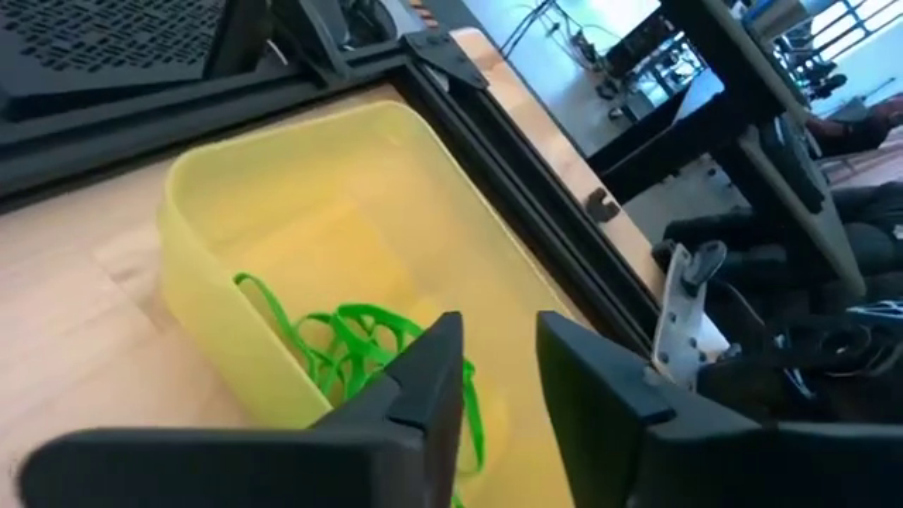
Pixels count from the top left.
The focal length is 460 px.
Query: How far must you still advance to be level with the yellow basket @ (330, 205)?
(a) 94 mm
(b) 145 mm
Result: (b) 145 mm
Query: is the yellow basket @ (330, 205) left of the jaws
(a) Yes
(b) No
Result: (a) Yes
